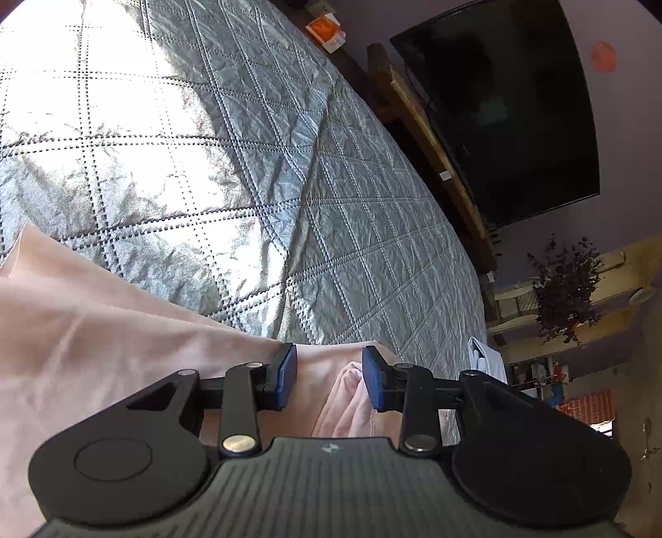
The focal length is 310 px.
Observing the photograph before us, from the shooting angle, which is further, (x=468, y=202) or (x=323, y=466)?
(x=468, y=202)

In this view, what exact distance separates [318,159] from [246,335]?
0.184 meters

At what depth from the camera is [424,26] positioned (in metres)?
0.679

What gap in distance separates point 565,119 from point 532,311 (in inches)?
55.40

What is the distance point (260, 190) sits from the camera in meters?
0.190

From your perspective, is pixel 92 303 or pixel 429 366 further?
pixel 429 366

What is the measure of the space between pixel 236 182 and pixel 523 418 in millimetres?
182

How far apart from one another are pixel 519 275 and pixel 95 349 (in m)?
2.471

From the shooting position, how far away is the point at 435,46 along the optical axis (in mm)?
734

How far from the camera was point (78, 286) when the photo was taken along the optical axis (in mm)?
86

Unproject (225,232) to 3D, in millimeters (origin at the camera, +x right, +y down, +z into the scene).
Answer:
(-56, -26, 160)

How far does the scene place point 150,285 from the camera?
11.7 centimetres

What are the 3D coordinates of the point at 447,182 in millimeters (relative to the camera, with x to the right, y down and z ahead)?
(439, -365, 1041)

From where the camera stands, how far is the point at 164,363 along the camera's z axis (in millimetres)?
103

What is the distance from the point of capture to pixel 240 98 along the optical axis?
7.77 inches

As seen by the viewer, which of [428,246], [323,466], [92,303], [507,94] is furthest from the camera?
[507,94]

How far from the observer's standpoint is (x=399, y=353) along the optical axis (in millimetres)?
278

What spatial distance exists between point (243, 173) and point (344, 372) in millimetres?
137

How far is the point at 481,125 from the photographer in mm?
958

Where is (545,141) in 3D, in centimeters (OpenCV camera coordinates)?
(87.9, -56.5, 92.0)

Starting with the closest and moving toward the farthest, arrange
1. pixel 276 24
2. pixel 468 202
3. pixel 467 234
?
1. pixel 276 24
2. pixel 468 202
3. pixel 467 234

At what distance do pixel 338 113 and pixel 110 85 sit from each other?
27.6 cm

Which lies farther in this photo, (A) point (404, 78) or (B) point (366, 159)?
(A) point (404, 78)
